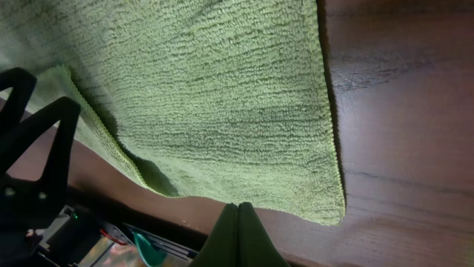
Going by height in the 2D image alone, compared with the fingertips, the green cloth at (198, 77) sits higher.
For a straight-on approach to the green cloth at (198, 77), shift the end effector 1.9 cm left and 4.5 cm up.
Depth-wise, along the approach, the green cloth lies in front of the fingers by 5.4 cm.
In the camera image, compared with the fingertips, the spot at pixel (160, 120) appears higher.
